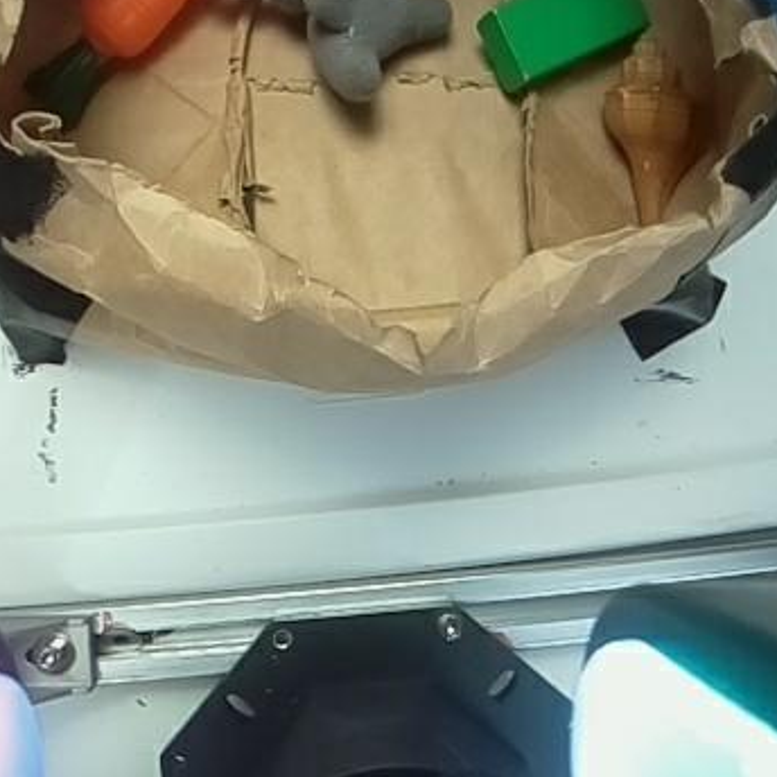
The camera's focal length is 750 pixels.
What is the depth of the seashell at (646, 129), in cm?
26.3
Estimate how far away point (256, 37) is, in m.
0.29
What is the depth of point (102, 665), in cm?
27.4
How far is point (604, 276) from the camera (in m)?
0.17
